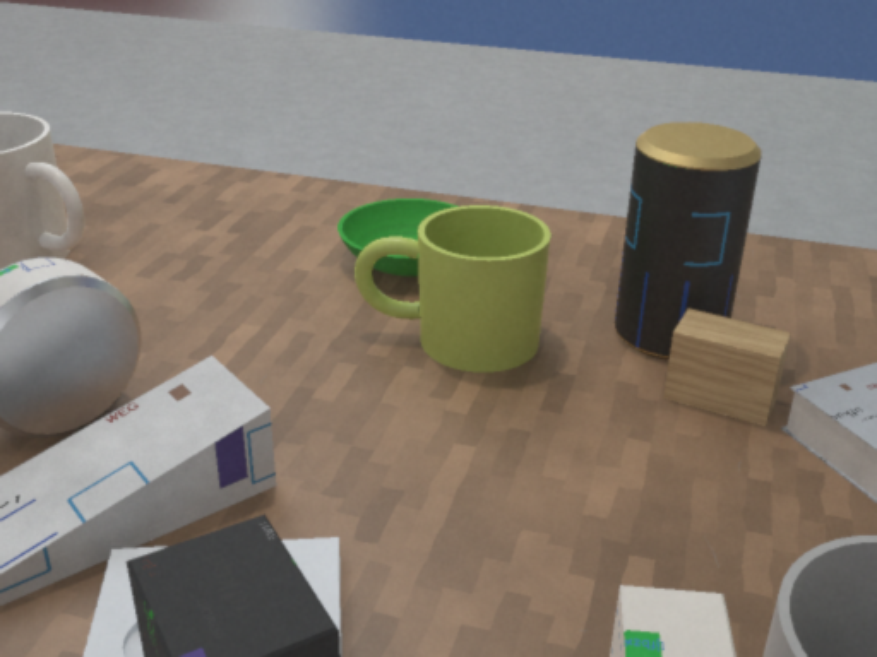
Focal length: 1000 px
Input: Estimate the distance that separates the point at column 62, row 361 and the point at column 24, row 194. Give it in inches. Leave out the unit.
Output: 7.7
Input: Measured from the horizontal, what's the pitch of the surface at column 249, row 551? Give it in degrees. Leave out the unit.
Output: 0
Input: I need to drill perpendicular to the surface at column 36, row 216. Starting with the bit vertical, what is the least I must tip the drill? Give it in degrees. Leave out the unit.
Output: 90
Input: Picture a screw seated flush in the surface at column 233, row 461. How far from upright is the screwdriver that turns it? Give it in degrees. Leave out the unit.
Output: 90
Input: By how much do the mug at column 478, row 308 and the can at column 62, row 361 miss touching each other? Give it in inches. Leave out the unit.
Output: 4.9
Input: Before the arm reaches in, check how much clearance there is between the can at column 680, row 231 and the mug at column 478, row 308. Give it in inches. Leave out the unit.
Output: 1.7
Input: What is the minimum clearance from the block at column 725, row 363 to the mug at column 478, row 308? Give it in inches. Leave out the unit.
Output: 3.0
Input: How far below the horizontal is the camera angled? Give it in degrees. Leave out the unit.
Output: 30
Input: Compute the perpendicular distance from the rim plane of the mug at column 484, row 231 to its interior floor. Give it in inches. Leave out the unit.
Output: 2.5
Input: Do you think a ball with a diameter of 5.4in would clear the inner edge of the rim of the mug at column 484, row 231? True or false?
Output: False
